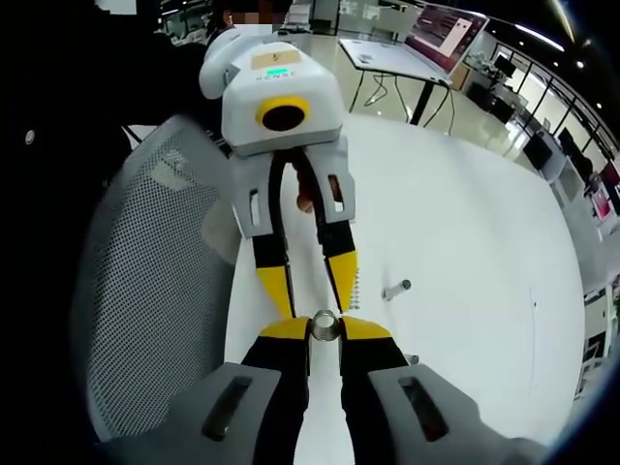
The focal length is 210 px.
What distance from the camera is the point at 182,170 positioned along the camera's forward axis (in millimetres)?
201

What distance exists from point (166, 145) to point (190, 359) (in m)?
0.26

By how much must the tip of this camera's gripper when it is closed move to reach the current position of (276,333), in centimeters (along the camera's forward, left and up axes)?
(-3.7, 2.4, 1.2)

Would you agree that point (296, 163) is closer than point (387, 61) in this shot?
Yes

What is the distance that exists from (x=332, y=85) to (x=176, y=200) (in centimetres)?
21.0

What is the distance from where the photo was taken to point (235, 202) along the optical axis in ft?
0.45

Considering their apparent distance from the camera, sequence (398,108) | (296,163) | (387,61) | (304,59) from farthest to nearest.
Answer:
(398,108)
(387,61)
(296,163)
(304,59)

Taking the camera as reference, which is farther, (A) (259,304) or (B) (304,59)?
(A) (259,304)

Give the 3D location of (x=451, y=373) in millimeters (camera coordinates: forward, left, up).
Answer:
(188, -188, -203)

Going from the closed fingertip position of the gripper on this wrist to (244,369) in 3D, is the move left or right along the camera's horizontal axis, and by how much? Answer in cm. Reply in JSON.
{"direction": "left", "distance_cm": 2.9}

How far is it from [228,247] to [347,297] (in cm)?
20.5

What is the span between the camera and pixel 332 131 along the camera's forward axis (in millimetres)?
116

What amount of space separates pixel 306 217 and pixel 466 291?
0.914 feet

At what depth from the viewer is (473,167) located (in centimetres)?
40.2

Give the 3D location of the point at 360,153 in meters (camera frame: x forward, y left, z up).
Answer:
(0.375, -0.083, 0.148)

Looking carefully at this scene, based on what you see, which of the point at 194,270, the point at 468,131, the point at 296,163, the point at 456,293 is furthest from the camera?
the point at 468,131

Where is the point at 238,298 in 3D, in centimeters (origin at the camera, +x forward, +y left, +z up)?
(23.4, 10.0, -8.7)

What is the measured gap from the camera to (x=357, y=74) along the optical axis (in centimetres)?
213.9

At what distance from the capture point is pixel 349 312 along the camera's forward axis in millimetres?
235

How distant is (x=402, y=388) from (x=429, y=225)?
31.1 centimetres

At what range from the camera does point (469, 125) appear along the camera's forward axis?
2182 mm

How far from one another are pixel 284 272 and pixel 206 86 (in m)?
0.13

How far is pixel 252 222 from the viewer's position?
140mm

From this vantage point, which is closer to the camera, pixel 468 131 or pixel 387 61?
pixel 387 61

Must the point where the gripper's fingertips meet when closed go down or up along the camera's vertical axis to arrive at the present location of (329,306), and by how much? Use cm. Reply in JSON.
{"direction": "down", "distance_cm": 3.2}

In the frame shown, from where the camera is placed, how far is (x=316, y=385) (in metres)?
0.19

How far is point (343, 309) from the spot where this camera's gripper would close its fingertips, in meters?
0.02
